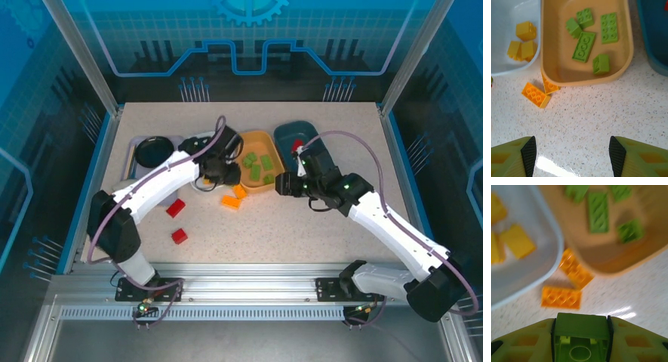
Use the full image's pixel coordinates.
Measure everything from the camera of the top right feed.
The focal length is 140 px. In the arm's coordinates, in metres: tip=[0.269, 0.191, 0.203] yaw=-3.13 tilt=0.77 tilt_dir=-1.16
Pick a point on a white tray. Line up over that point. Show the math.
White tray: at (500, 22)
Where the gripper would land: (608, 131)
Offset right in the image ≈ -0.267 m
Offset up in the image ≈ 0.286 m
Image right, in the arm's axes = (cos(yaw), sin(yaw)) = (cos(-3.13), sin(-3.13)) = (-1.000, -0.012)
Image up, in the arm's axes = (-sin(yaw), cos(yaw)) = (0.012, -1.000)
Move = offset right * image right + offset up * image up = -0.267 * (-1.000, -0.012) + 0.286 * (0.012, -1.000) = (0.270, -0.283) m
Target = tip + move = (0.269, 0.191) + (0.270, -0.283) = (0.539, -0.092) m
Distance to move = sqrt(0.270^2 + (-0.283)^2) = 0.391 m
Lined up already (within 0.02 m)? 0.391 >= 0.02, so no
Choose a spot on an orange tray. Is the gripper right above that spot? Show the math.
Orange tray: at (559, 59)
Where the gripper would land: (608, 131)
Offset right in the image ≈ -0.097 m
Offset up in the image ≈ 0.156 m
Image right, in the arm's axes = (cos(yaw), sin(yaw)) = (cos(-3.13), sin(-3.13)) = (-1.000, -0.012)
Image up, in the arm's axes = (-sin(yaw), cos(yaw)) = (0.012, -1.000)
Move = offset right * image right + offset up * image up = -0.097 * (-1.000, -0.012) + 0.156 * (0.012, -1.000) = (0.099, -0.155) m
Target = tip + move = (0.269, 0.191) + (0.099, -0.155) = (0.368, 0.036) m
Distance to move = sqrt(0.099^2 + (-0.155)^2) = 0.184 m
Lined up (within 0.02 m)? 0.184 >= 0.02, so no
